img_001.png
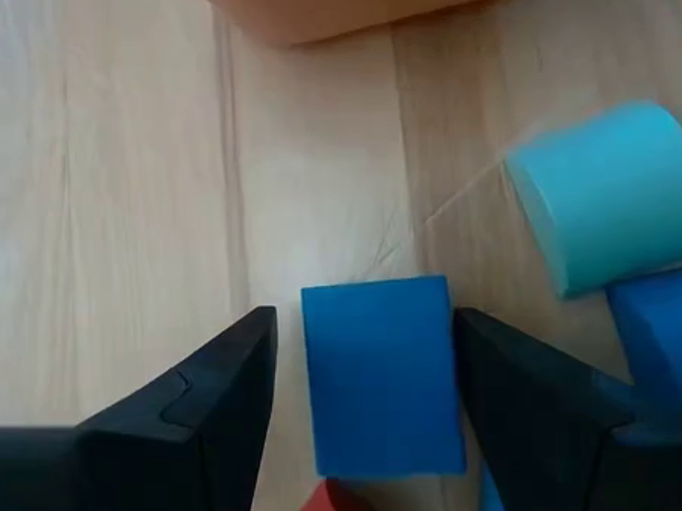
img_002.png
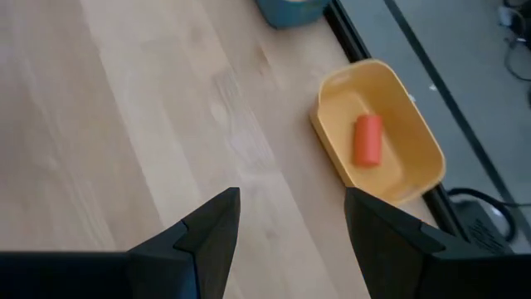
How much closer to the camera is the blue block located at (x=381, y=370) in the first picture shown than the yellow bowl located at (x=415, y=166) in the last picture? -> 8.7 inches.
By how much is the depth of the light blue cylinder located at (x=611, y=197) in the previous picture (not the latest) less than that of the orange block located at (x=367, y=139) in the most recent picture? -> 8.7 inches.
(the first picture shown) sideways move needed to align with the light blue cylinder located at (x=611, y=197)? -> Right by 1.9 inches.
